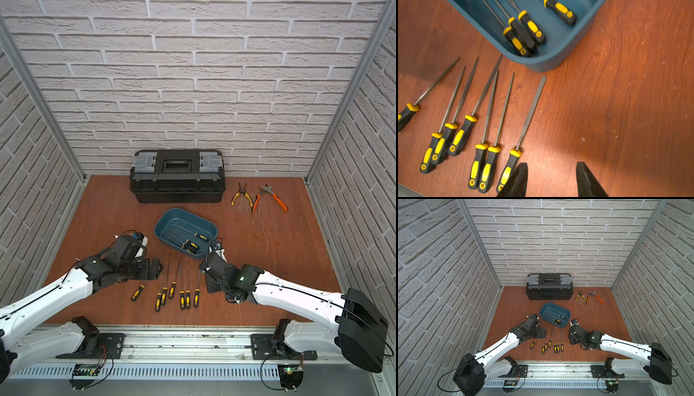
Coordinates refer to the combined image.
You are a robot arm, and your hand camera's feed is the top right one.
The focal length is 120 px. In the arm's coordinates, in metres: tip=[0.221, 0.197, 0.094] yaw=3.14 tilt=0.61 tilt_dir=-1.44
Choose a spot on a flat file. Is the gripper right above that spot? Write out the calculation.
Flat file: at (533, 108)
Where the gripper would land: (560, 147)
Gap right in the image ≈ -0.044 m
Gap up in the image ≈ 0.056 m
Image right, in the arm's axes = (cos(yaw), sin(yaw)) = (cos(3.14), sin(3.14)) = (-1.000, 0.002)
Image up, in the arm's axes = (-sin(yaw), cos(yaw)) = (-0.002, -1.000)
Move = gap right * image right + gap up * image up = -0.044 * (-1.000, 0.002) + 0.056 * (-0.002, -1.000) = (0.044, -0.056) m
Goal = tip + move = (0.221, 0.197) + (0.044, -0.056) = (0.265, 0.141) m
Distance to move = sqrt(0.044^2 + (-0.056)^2) = 0.071 m
Lined up (within 0.02 m)? 0.071 >= 0.02, so no
